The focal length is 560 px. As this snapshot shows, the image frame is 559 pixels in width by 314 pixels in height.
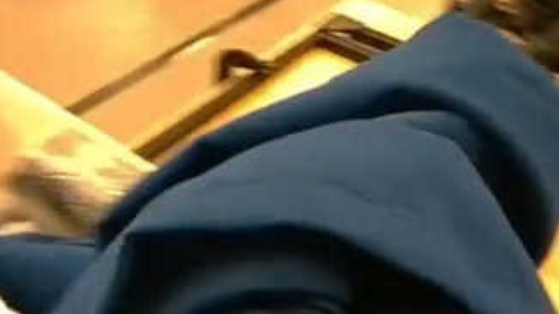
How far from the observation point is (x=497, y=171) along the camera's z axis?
0.372 feet

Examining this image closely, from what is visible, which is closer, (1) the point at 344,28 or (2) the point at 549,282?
(2) the point at 549,282

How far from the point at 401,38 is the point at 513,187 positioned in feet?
2.591

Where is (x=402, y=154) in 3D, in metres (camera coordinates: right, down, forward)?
(0.022, 0.000, 0.100)

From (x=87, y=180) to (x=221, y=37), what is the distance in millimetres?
2190

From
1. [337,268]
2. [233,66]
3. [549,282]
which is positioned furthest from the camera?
[233,66]

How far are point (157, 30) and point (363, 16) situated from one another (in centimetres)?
175.2

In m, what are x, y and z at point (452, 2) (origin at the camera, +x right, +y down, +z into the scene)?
(0.187, -0.166, 0.602)

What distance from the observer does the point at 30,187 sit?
1.240 ft

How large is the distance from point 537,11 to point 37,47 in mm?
2232

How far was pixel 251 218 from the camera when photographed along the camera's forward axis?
8.6 cm

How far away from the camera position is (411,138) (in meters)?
0.103

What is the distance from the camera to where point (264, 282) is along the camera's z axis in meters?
0.080

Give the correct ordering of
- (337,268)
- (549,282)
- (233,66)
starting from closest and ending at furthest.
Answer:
(337,268) → (549,282) → (233,66)

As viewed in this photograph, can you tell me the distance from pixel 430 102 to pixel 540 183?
2.7 cm

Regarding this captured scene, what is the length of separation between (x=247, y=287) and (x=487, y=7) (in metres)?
0.537

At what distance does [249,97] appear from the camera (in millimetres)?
766

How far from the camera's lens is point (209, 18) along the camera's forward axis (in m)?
2.601

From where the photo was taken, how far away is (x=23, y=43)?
234.9 cm

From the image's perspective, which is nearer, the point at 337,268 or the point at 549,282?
the point at 337,268

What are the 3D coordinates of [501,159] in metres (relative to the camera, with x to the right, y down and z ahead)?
(0.045, 0.001, 0.113)

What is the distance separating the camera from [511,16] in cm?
53.2
